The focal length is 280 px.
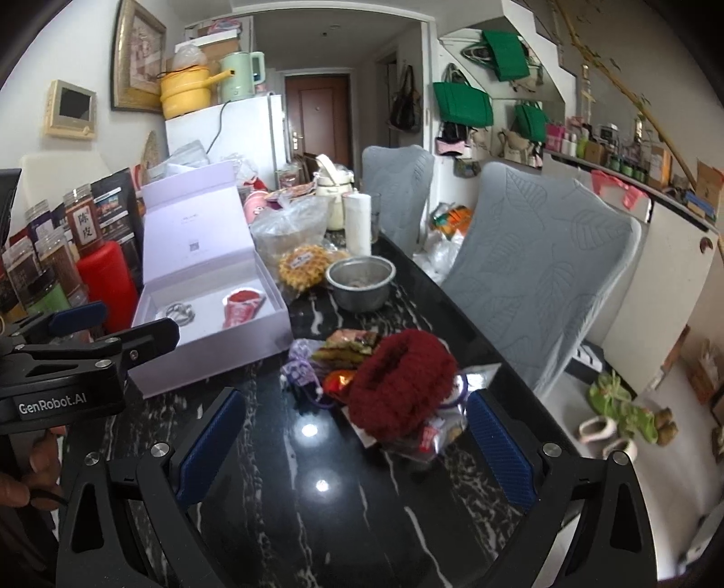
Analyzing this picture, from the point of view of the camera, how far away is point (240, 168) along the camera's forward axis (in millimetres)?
774

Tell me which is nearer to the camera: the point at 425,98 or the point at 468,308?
the point at 468,308

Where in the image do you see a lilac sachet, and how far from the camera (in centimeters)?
(299, 367), 26.5 centimeters

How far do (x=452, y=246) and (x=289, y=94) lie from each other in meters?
3.184

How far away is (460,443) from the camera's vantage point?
0.750ft

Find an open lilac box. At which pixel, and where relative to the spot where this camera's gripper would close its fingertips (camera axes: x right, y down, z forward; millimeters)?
[217, 362], offset (-167, 28, 172)

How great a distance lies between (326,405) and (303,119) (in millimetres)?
4069

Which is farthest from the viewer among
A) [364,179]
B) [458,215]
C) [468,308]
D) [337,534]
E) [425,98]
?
[458,215]

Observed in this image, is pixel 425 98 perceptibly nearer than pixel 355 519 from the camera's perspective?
No

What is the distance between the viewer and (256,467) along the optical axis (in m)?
0.214

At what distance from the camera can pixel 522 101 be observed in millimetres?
1579

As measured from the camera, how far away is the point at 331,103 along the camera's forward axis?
314.6 cm

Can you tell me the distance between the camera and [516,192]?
1.745ft

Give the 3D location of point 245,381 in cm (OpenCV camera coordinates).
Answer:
(-12.9, 8.5, 30.0)

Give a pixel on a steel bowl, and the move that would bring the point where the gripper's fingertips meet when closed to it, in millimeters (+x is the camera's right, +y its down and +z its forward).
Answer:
[360,278], offset (5, -83, 304)

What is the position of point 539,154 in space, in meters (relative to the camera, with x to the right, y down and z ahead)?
(1.645, -1.391, 1.823)

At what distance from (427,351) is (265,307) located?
0.925 ft

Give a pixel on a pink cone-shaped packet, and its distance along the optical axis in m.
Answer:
(240, 308), 0.397 m

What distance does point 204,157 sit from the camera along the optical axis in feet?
1.972

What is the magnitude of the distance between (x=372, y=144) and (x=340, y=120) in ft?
2.612

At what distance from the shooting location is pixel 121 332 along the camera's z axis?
95 mm
